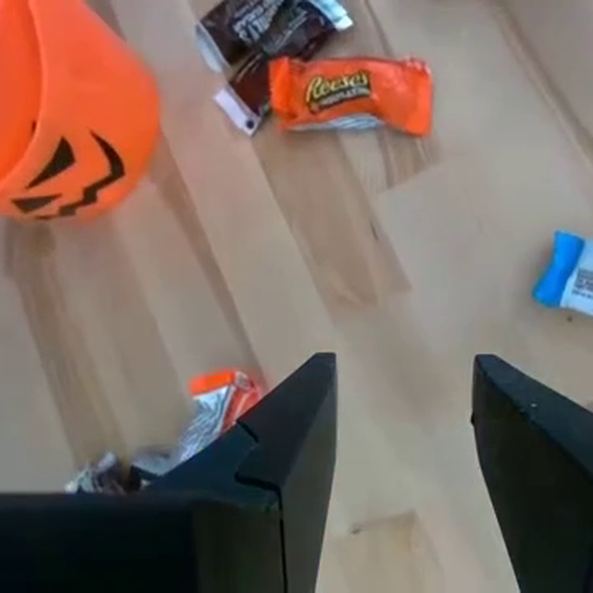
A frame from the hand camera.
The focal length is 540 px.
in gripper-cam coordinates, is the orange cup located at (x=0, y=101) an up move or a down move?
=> up
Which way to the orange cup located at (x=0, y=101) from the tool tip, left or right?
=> left
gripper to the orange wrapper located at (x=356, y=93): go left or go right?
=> left
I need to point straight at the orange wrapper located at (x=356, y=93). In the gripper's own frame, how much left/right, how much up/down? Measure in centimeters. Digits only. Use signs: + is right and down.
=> -1.5, -5.5
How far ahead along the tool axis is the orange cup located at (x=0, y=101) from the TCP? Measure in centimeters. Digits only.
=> 11.0
